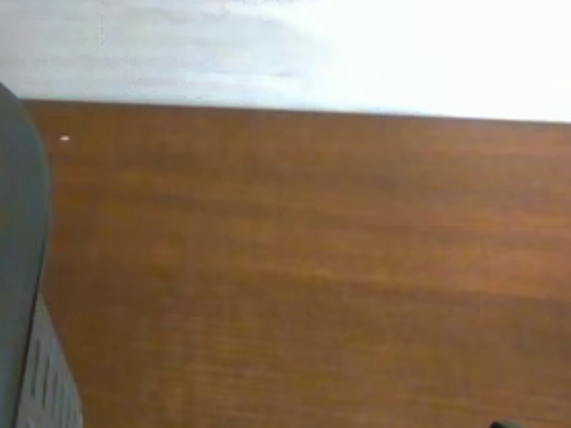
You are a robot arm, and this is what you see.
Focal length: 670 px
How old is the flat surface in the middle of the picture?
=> I can't tell its age from a photo.
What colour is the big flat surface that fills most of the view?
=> It's a warm reddish brown.
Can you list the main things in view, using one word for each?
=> Surface, background, speck, gripper
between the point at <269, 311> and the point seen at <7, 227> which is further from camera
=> The point at <269, 311>.
